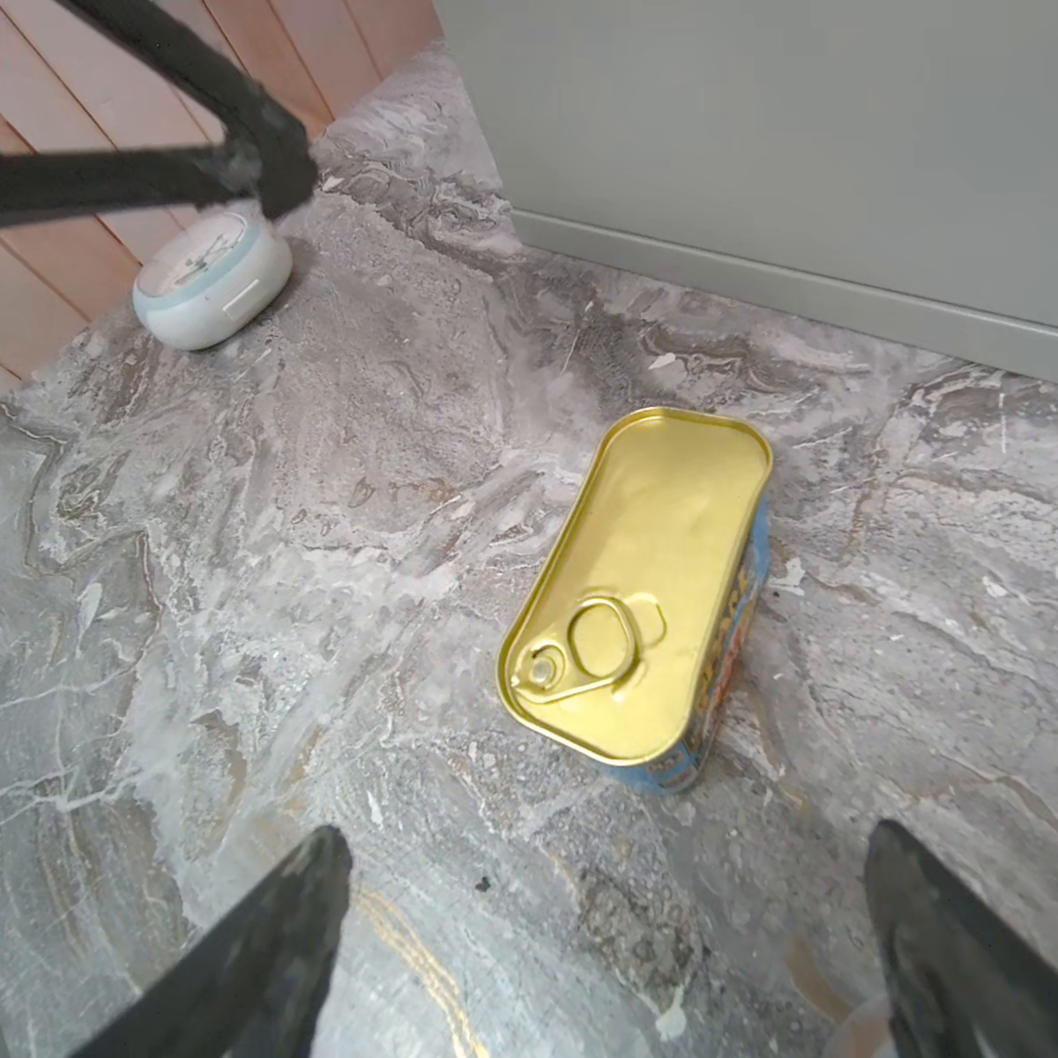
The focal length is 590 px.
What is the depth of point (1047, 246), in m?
0.183
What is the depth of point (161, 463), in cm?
34.5
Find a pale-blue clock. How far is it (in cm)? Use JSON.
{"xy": [212, 279], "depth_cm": 37.9}
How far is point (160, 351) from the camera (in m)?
0.420
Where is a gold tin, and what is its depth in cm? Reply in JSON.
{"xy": [637, 596], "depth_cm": 16.1}
